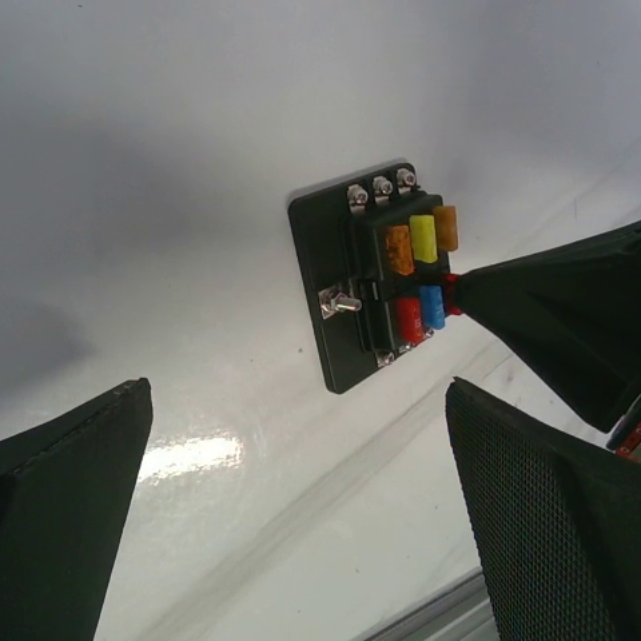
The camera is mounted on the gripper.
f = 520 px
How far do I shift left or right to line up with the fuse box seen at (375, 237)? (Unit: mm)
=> 36 millimeters to the right
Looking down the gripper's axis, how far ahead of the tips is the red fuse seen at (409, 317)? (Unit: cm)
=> about 5.2 centimeters
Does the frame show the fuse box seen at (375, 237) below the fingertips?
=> no
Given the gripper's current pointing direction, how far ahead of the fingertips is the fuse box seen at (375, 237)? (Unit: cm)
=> about 7.0 centimeters
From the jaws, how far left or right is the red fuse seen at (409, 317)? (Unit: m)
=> 0.050 meters to the right
